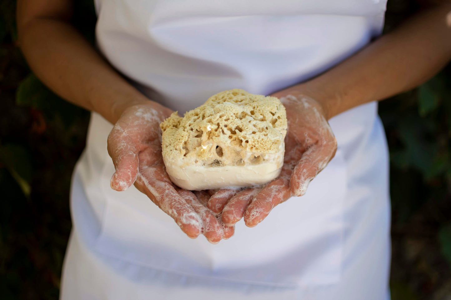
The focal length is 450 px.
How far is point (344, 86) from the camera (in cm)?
44.2
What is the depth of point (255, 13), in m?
0.41
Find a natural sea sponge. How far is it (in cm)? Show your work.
Pixel: (225, 140)
Edges: (164, 159), (286, 122)
Span in the image = √((286 − 164)² + (159 − 122)²) = 127 px
True span ≈ 11.0 cm
Depth = focal length × true span ÷ span in the image = 450 × 11.0 ÷ 127 = 39.0 cm
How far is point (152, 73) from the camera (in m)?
0.45
